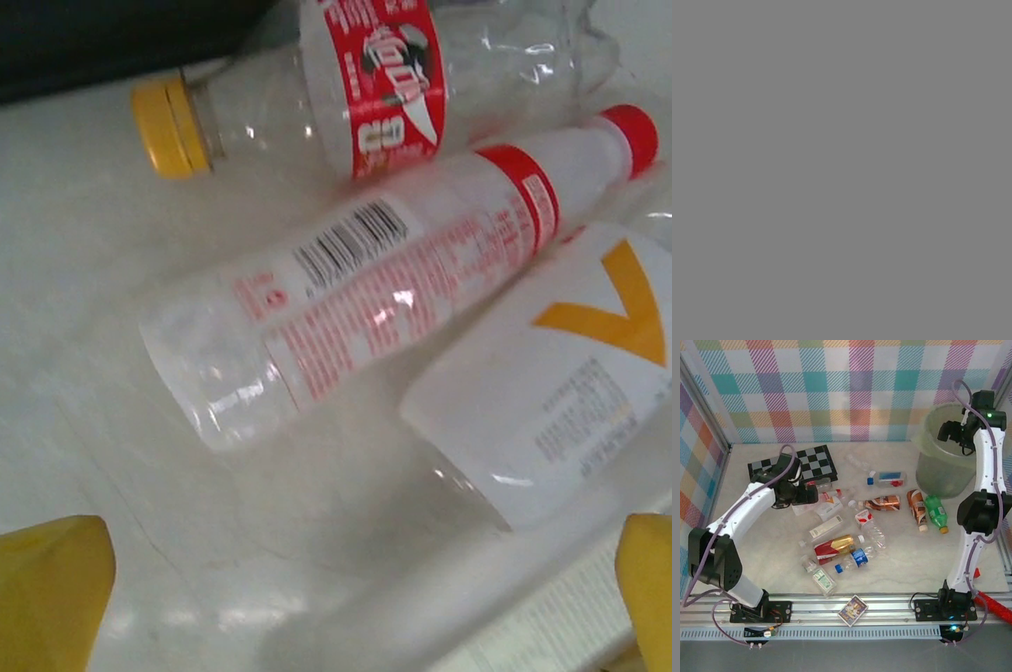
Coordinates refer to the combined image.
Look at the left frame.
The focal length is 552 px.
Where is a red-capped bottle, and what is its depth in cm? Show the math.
Pixel: (382, 273)
Opposite edges: (368, 191), (449, 319)
Span in pixels = sqrt((449 - 368)^2 + (319 - 191)^2) = 151 px
True span: about 5.0 cm
Distance from the camera = focal length * true span / span in pixels = 552 * 5.0 / 151 = 18.3 cm
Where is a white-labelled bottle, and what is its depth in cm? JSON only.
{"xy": [572, 370], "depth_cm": 17.1}
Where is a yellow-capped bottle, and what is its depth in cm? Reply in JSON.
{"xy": [368, 72], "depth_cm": 16.1}
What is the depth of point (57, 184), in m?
0.206
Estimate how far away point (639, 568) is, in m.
0.087
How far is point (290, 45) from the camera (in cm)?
16.3
